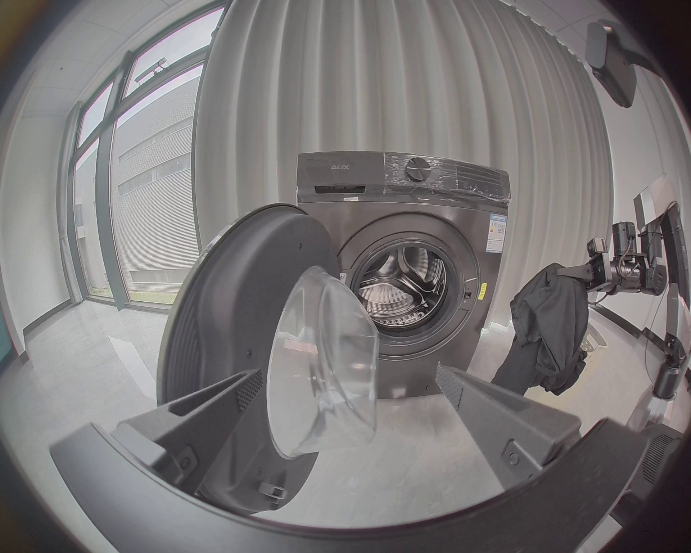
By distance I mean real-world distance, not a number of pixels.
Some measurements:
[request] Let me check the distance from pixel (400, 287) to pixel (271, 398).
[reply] Straight-line distance, pixel (400, 287) to pixel (271, 398): 29.0 inches.
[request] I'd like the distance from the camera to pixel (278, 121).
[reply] Along the camera's viewing axis, pixel (278, 121) is 26.0 inches out.
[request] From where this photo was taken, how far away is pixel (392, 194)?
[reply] Along the camera's viewing axis, pixel (392, 194) is 16.2 inches out.
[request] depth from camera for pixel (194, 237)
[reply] Pixel (194, 237) has a depth from the camera of 35.1 inches.
